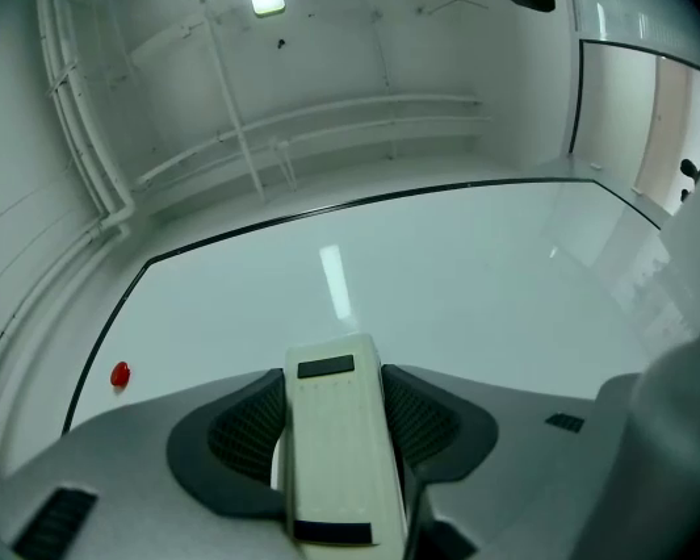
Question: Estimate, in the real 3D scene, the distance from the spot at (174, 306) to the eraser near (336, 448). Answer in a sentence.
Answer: That's roughly 9.4 in.

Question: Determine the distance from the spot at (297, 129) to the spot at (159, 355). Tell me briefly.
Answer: 80.7 in or so.

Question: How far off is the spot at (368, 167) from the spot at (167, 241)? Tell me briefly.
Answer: Somewhere around 78.9 in.

